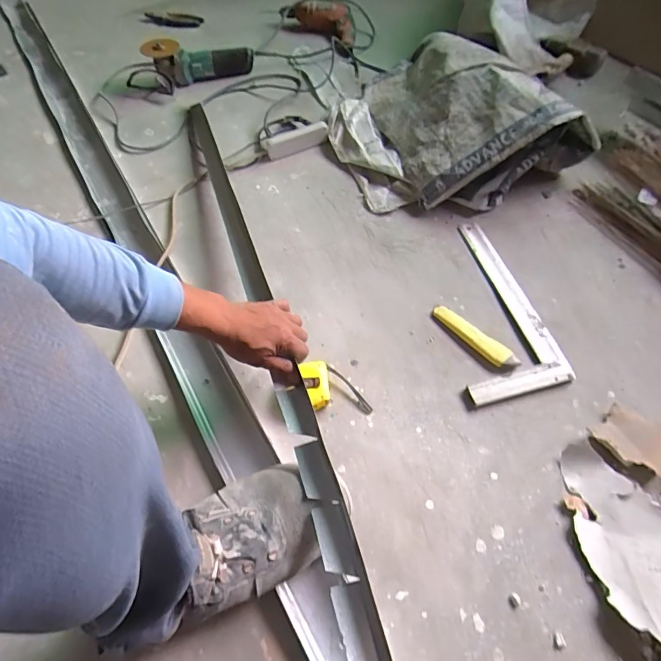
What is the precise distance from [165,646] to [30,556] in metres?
0.434

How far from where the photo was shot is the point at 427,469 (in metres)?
0.575

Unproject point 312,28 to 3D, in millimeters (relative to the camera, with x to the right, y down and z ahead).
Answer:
(-56, -962, 1323)

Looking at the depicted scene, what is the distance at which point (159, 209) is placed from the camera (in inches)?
34.45

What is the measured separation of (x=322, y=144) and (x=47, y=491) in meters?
0.944

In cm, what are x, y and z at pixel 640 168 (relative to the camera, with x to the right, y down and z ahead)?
(59.1, -30.9, 79.0)

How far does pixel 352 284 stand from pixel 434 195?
0.846ft

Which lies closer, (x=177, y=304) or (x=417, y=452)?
(x=177, y=304)

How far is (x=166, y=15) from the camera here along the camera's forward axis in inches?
55.18

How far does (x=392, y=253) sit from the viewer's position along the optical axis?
0.789 metres

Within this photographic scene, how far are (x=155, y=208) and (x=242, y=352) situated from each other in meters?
0.513

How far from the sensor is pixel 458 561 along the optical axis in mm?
519

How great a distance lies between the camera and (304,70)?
46.30 inches

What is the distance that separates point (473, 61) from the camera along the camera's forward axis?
0.877 m

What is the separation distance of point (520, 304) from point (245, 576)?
574 millimetres

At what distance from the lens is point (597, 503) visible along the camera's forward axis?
21.10 inches

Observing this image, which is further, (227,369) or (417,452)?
(227,369)

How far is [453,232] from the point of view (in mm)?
804

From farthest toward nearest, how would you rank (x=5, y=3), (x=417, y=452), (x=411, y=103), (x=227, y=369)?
(x=5, y=3) > (x=411, y=103) > (x=227, y=369) > (x=417, y=452)

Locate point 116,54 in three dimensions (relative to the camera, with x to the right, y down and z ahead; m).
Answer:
(-0.672, -0.869, 1.305)

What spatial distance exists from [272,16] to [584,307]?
1.332m

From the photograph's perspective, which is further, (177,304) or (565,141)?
(565,141)

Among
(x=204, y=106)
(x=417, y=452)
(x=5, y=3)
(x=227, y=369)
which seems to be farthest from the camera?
(x=5, y=3)
